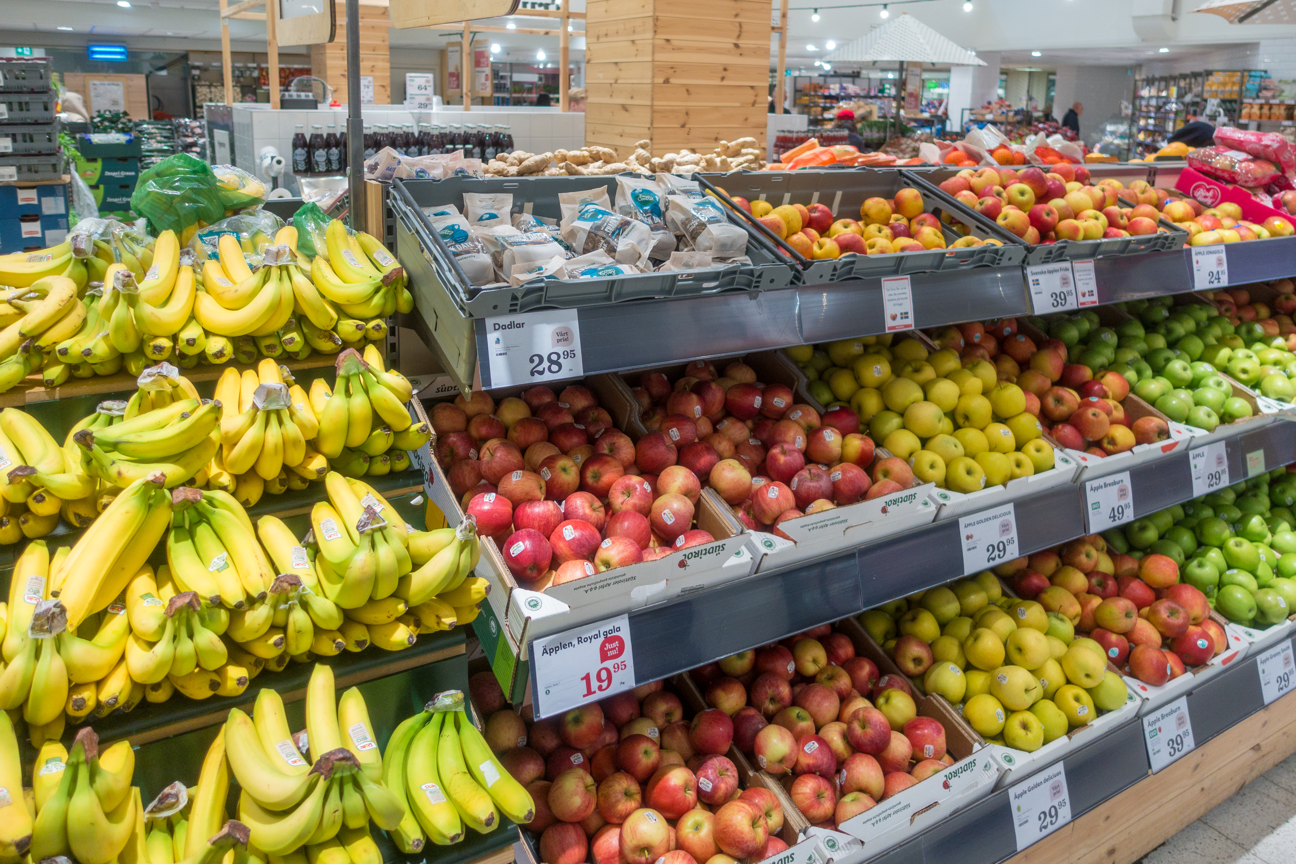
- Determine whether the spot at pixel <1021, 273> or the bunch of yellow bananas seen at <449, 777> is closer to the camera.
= bunch of yellow bananas seen at <449, 777>
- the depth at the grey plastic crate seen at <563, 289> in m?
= 1.44
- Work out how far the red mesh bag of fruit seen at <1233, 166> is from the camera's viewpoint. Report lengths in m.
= 2.74
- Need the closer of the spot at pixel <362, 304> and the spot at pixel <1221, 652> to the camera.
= spot at pixel <362, 304>
